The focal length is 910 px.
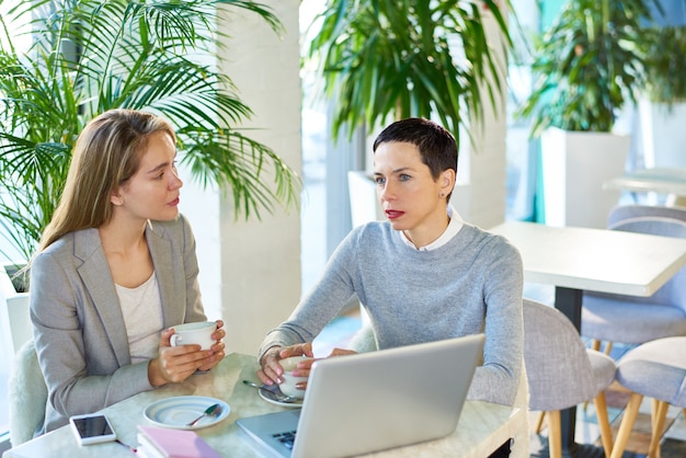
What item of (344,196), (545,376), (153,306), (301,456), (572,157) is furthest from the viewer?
(572,157)

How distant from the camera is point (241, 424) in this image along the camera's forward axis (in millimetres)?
1668

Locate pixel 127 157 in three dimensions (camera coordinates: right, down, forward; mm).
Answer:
(-502, -167, 2115)

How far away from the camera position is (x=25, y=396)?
206 cm

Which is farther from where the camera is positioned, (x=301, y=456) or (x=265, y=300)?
(x=265, y=300)

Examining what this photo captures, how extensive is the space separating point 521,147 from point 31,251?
241 inches

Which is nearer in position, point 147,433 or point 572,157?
point 147,433

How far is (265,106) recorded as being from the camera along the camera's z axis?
11.5ft

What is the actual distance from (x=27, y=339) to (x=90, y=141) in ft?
2.15

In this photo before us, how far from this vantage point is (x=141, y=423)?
1.68 metres

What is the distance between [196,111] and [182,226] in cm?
43

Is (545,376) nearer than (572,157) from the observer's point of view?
Yes

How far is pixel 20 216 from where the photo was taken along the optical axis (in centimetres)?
252

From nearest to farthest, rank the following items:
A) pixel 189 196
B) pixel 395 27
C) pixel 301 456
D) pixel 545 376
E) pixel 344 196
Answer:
pixel 301 456 < pixel 545 376 < pixel 189 196 < pixel 395 27 < pixel 344 196

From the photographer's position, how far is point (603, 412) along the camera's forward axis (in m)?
3.05

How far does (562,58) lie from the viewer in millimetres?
6992

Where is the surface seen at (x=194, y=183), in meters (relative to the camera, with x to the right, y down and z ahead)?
(-0.55, -0.17, 3.36)

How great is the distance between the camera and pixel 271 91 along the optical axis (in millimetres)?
3543

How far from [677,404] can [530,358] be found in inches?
20.6

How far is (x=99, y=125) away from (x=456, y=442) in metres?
1.11

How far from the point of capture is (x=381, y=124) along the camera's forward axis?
4070 mm

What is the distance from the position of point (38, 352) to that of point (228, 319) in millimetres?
1532

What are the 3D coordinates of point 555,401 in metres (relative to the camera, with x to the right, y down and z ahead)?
(0.65, 0.53, 2.78)
